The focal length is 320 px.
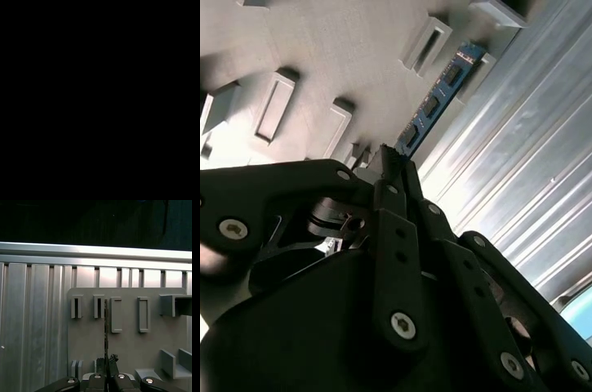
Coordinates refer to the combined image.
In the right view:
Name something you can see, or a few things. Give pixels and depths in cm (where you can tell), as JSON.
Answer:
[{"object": "plate", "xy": [354, 49], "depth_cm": 23.1}, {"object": "blue-green stick", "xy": [442, 87]}]

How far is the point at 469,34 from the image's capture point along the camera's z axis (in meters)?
0.230

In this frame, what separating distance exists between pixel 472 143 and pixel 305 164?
194 millimetres

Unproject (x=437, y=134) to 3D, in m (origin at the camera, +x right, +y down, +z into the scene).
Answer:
(0.033, -0.050, 0.267)

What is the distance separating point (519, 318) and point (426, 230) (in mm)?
40

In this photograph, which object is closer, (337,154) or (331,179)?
(331,179)

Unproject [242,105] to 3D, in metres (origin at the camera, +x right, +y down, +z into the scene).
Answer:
(-0.123, -0.072, 0.248)

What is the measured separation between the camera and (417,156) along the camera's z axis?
277mm

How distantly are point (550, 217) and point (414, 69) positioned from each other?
198mm

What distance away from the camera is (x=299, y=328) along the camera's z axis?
62mm

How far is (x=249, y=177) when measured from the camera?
90mm

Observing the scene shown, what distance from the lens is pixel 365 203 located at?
4.77 inches

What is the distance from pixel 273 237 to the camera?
0.096m

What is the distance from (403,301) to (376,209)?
0.042m

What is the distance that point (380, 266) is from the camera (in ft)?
0.260

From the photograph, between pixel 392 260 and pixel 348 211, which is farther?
pixel 348 211

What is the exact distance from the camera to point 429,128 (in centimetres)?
15.3

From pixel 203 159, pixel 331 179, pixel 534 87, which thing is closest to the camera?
pixel 331 179
